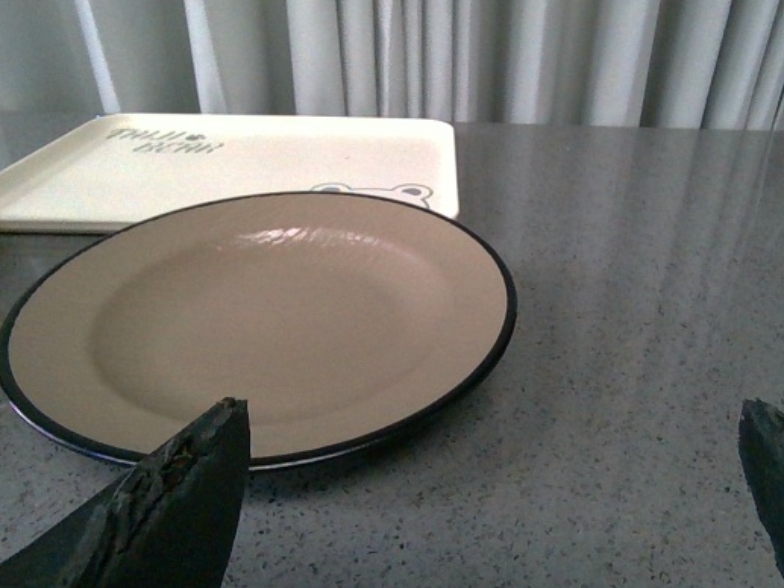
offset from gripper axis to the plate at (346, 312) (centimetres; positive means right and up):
-5.5, -10.9
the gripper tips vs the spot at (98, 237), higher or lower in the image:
lower
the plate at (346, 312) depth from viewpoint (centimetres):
32.7
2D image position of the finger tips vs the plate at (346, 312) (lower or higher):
lower
